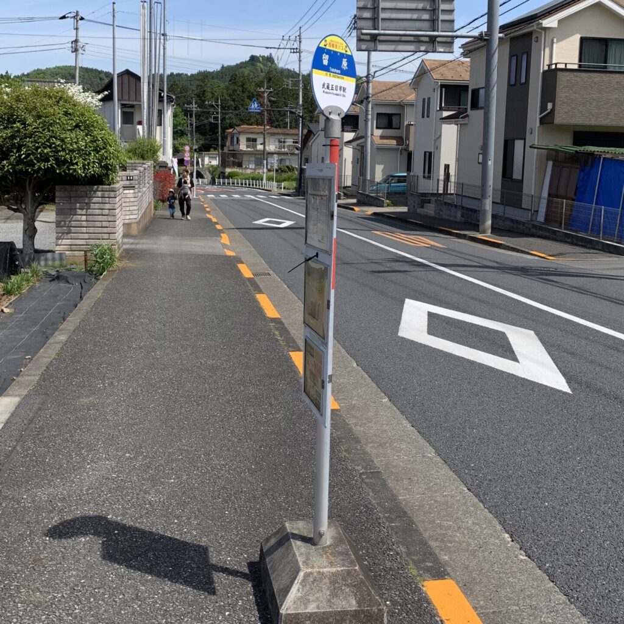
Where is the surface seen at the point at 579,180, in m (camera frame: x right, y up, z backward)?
(7.84, 3.87, -22.69)

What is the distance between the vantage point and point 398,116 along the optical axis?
2315 inches

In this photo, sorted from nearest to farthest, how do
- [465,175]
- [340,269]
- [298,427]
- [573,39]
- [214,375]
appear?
[298,427] < [214,375] < [340,269] < [573,39] < [465,175]

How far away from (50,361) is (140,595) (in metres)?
4.25

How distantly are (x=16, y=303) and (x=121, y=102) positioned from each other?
2228 inches

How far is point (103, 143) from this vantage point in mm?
12570

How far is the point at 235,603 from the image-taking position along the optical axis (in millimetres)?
3439

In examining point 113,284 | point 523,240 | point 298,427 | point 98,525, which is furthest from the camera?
point 523,240

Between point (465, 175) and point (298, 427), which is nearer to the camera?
point (298, 427)

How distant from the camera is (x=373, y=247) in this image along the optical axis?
1950 centimetres

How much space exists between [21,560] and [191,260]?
11073mm

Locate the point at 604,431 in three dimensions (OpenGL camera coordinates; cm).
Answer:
(223, -91, -591)

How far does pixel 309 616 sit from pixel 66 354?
4995 mm

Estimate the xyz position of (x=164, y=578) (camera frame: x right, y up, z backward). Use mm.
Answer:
(-684, -1239, -3592)

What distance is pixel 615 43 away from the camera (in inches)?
1089

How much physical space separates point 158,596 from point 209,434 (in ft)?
6.93

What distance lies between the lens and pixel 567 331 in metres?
9.41

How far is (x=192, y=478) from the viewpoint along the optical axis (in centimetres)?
474

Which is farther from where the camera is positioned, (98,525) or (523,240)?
(523,240)

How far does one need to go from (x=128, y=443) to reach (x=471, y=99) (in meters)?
32.7

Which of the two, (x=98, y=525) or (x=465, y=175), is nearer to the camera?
(x=98, y=525)

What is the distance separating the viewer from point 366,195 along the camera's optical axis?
44156 mm

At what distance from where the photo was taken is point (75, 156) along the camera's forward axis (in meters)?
12.1
